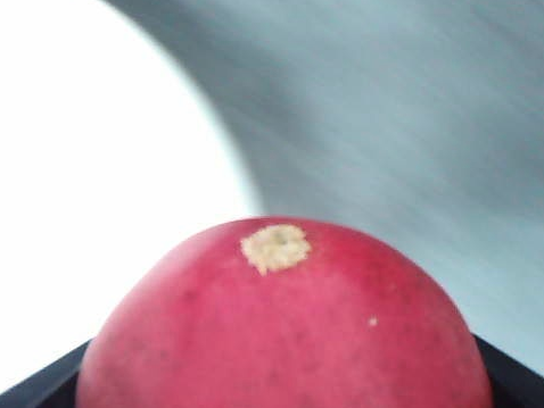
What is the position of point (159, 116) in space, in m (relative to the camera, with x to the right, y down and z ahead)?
(-0.038, -0.030, 0.179)

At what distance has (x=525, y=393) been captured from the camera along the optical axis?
0.265ft

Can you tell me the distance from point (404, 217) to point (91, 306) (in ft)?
0.426

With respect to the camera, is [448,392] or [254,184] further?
[254,184]

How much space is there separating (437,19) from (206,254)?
118 mm

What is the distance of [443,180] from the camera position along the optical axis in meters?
0.171

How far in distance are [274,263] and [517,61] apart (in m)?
0.121

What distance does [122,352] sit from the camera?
0.076m

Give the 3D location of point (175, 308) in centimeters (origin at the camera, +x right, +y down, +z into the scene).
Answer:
(-1.4, 1.5, 7.5)

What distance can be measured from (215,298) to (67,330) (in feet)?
0.549

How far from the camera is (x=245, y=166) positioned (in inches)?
7.34

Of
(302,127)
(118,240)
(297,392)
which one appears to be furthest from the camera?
(118,240)

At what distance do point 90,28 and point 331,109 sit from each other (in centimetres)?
8.2

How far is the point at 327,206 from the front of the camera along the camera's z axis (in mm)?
183

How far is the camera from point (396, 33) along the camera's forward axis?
0.164m

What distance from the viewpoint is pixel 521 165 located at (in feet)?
0.537

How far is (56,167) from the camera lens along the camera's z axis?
201 mm

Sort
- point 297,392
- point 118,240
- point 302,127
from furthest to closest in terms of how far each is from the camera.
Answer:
point 118,240
point 302,127
point 297,392

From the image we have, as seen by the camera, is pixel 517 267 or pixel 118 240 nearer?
pixel 517 267

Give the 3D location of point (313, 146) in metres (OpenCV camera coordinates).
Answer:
(0.014, -0.020, 0.179)

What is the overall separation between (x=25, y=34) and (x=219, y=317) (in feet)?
0.502

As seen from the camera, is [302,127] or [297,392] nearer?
[297,392]

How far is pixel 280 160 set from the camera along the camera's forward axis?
0.183 meters
